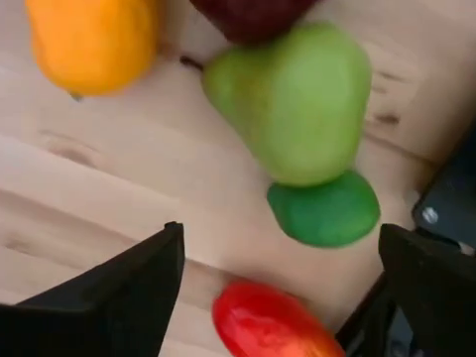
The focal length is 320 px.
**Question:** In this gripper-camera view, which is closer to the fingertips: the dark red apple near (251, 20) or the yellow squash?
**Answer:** the dark red apple

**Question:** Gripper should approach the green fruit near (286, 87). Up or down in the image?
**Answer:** up

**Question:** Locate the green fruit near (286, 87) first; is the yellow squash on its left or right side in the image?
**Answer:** left

